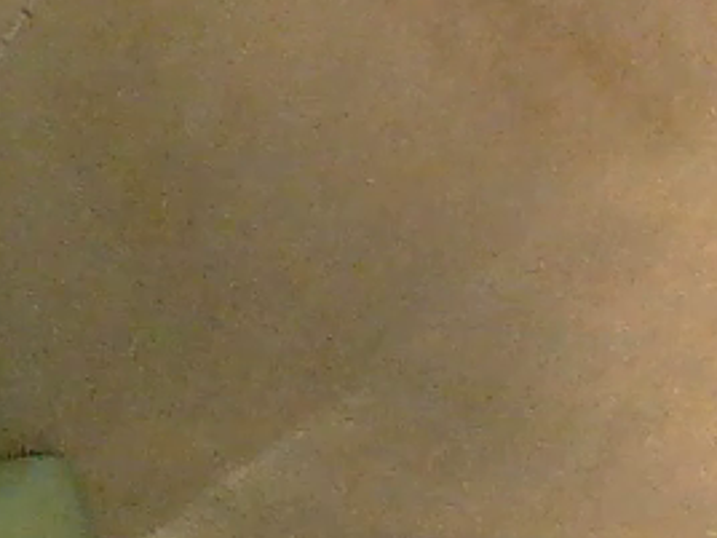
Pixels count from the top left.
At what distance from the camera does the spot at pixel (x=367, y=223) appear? Somewhere near 102 millimetres.
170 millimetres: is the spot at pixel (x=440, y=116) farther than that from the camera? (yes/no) no
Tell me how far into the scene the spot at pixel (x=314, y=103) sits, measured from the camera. It's about 97 millimetres away.
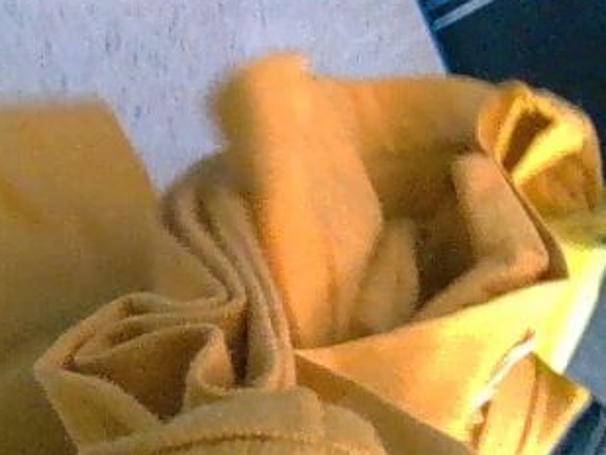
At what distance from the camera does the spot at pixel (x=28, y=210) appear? Somewhere near 255 millimetres.
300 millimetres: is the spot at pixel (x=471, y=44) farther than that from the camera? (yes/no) yes
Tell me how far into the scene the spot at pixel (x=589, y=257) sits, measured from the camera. It's about 191 millimetres away.
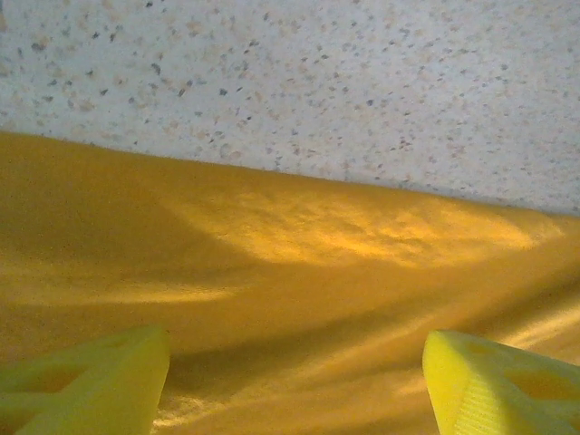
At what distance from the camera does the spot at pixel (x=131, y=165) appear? Somewhere near 126 millimetres.
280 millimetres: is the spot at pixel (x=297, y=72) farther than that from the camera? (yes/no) no
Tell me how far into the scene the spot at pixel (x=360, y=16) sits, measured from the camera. It's about 167 millimetres away.
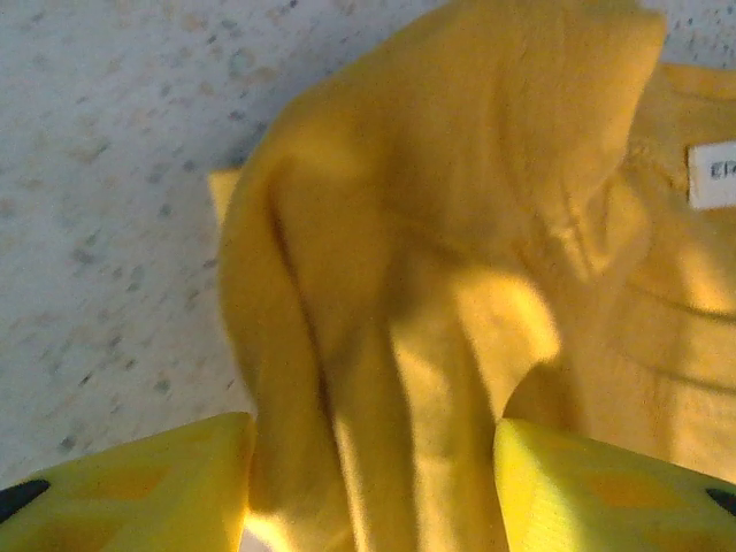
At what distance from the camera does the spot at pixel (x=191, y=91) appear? Somewhere near 87 millimetres.
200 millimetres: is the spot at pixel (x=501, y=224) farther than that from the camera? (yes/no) no
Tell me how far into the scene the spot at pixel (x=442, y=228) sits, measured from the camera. It's about 89 millimetres away.
